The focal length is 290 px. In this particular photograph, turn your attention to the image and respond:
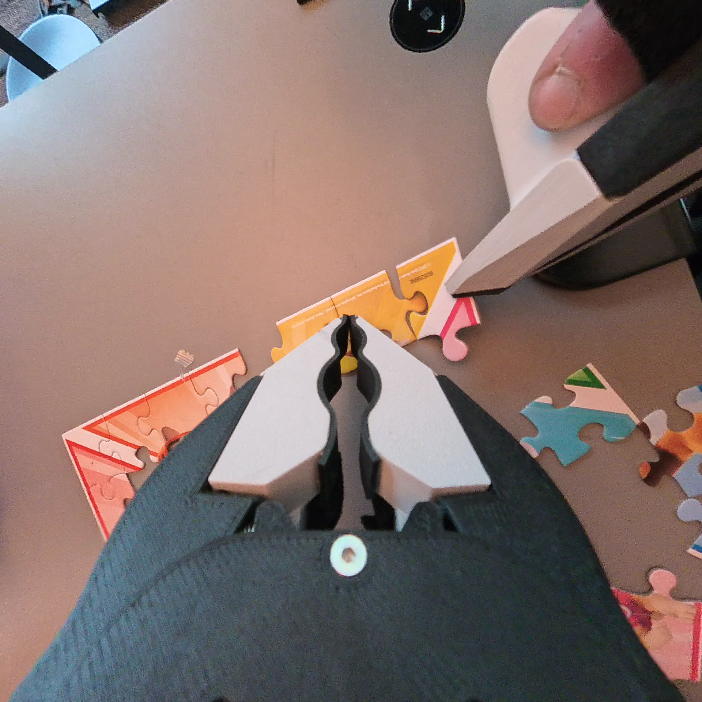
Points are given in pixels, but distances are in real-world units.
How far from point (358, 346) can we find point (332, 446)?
0.057 m

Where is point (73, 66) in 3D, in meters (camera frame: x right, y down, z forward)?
(-0.164, -0.168, 0.174)

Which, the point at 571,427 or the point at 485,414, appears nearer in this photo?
the point at 485,414

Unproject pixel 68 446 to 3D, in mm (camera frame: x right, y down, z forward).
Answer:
(-177, 60, 185)

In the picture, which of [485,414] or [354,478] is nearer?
[485,414]

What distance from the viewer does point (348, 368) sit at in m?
0.155

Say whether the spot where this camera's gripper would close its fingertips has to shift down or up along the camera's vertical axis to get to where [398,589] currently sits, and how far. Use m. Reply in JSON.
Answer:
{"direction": "down", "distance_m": 0.052}

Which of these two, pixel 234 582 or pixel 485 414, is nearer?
pixel 234 582

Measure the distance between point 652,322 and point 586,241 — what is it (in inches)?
2.95

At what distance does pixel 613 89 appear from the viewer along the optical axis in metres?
0.064

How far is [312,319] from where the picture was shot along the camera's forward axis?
0.158 metres

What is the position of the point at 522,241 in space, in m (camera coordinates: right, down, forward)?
(0.050, -0.032, 0.086)

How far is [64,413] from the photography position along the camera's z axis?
18.5 centimetres

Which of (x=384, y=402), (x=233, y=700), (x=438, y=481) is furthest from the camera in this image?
(x=384, y=402)

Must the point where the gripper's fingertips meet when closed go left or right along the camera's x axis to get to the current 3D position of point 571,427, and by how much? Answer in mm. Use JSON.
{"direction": "right", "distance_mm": 105}

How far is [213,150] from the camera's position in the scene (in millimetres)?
163

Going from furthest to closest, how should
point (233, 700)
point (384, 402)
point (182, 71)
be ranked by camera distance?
point (182, 71) → point (384, 402) → point (233, 700)

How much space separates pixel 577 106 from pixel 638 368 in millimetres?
121

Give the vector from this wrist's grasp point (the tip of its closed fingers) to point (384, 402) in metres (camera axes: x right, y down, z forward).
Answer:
(0.009, 0.030, -0.066)

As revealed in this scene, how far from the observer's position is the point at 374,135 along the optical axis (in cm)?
15.0

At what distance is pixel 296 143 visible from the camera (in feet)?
0.511

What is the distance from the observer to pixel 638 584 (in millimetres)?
139

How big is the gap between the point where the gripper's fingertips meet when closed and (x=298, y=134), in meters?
0.103

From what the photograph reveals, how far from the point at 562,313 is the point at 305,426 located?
13.3 cm

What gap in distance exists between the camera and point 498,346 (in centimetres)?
14.4

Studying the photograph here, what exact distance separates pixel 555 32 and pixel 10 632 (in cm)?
40.9

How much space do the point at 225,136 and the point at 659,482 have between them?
0.277m
